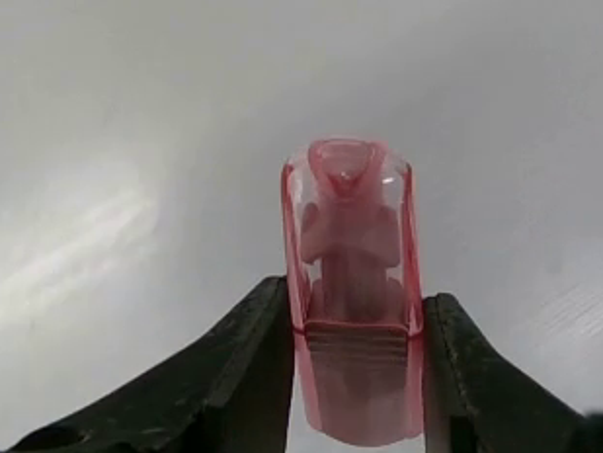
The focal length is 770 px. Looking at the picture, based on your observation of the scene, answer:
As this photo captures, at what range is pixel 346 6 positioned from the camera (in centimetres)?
32.4

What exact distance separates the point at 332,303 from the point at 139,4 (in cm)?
22.4

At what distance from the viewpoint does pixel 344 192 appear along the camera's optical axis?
116mm

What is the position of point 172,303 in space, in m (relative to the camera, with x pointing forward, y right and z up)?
(0.320, -0.051, -0.031)

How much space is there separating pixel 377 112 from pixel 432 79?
2.9cm

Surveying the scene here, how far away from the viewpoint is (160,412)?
0.285ft

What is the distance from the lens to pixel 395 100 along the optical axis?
32.9cm

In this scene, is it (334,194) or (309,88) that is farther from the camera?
(309,88)

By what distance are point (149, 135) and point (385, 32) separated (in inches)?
4.24

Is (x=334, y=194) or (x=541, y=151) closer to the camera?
(x=334, y=194)

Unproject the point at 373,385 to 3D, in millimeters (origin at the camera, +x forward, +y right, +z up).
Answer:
(137, 13, -28)

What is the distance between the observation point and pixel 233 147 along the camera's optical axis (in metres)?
0.320

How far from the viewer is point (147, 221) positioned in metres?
0.317

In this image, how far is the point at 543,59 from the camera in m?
0.337

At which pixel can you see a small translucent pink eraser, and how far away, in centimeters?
[348,280], 12.2 centimeters

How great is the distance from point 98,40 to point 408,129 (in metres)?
0.131

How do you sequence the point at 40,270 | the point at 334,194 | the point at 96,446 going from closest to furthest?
the point at 96,446 → the point at 334,194 → the point at 40,270

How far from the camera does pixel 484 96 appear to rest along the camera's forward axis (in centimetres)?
33.4
